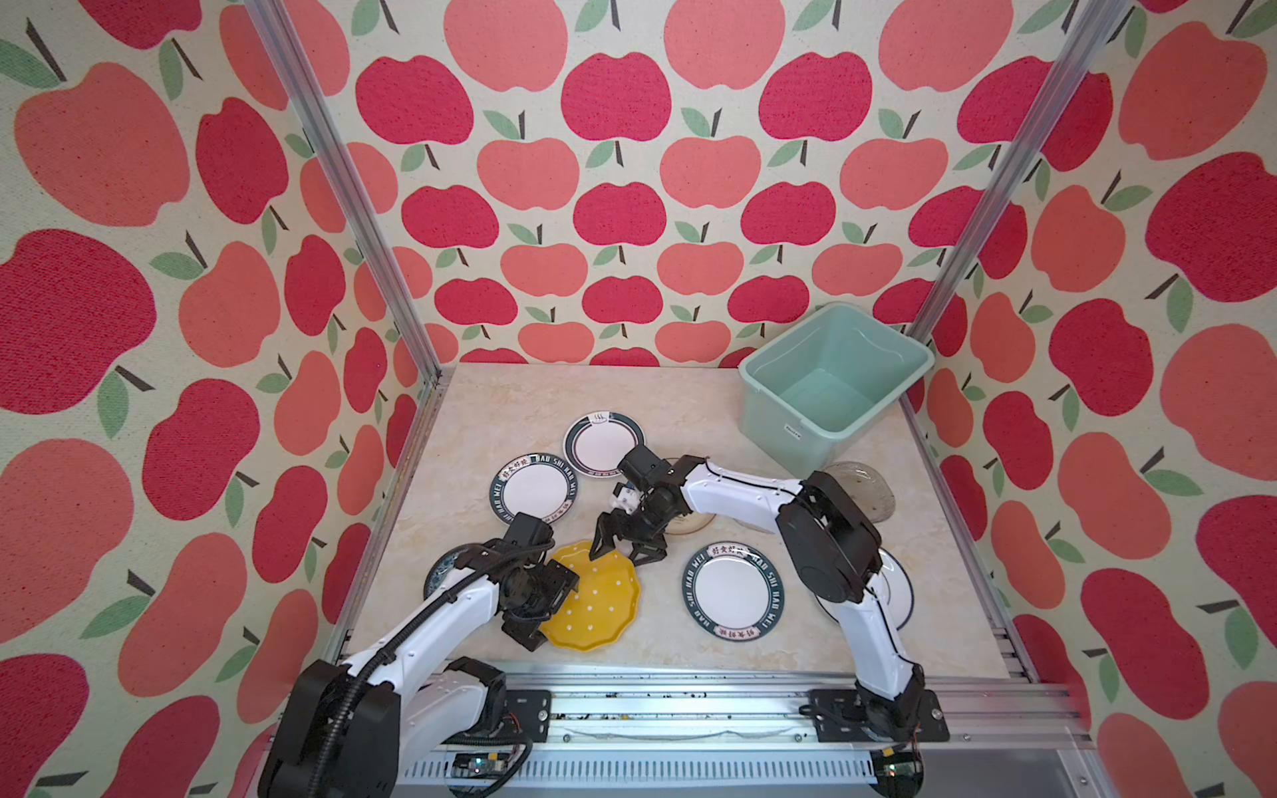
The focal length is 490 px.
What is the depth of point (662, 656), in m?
0.815
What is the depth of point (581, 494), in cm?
101.1
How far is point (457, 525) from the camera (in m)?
0.963
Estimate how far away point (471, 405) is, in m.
1.168
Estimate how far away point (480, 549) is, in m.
0.641
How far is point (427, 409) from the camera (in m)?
1.223
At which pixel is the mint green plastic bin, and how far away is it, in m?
(800, 397), 1.192 m
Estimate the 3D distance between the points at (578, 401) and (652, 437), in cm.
21.0
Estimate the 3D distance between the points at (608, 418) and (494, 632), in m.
0.496
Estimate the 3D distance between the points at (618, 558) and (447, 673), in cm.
34.6
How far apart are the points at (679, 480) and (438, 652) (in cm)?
37.1
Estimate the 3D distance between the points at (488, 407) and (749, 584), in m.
0.706
